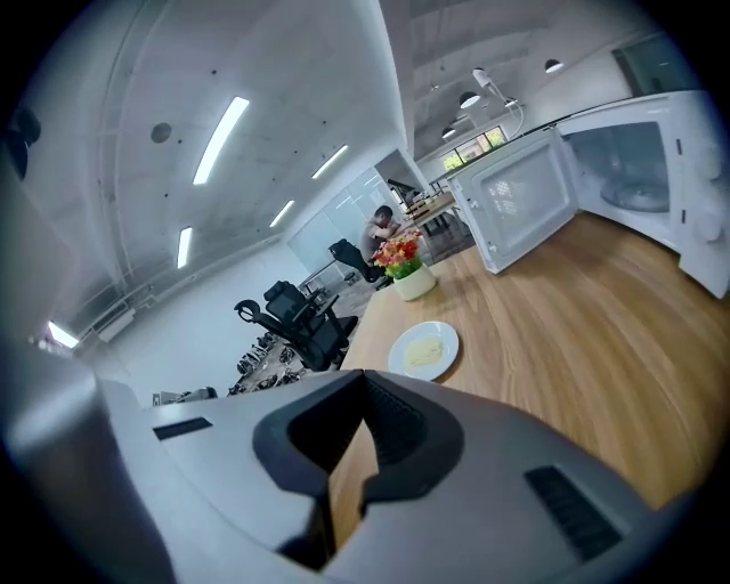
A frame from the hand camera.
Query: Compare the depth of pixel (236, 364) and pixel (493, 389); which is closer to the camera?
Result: pixel (493, 389)
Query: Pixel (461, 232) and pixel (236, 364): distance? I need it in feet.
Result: 18.8 ft
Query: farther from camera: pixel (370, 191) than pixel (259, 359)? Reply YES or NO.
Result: YES
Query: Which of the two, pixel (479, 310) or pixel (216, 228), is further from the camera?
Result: pixel (216, 228)
